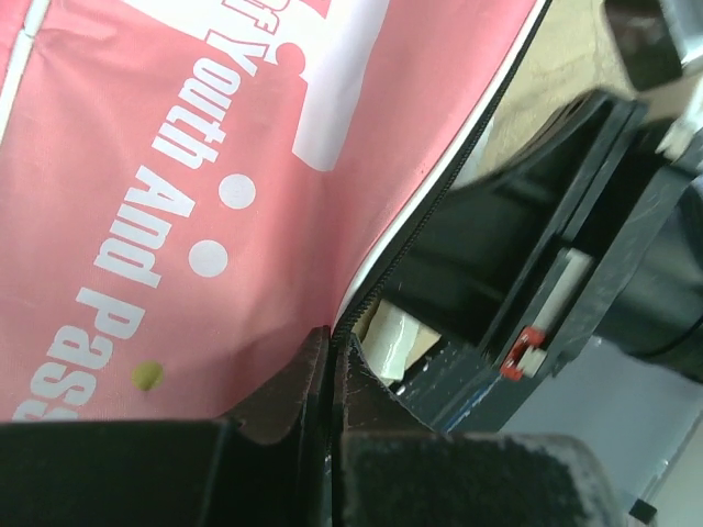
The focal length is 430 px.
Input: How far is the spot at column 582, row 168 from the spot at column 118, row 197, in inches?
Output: 6
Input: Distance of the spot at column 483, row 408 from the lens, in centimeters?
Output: 34
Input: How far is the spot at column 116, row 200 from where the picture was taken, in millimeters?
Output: 155
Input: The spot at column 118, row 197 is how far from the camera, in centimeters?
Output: 16
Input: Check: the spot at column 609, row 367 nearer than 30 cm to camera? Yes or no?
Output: No
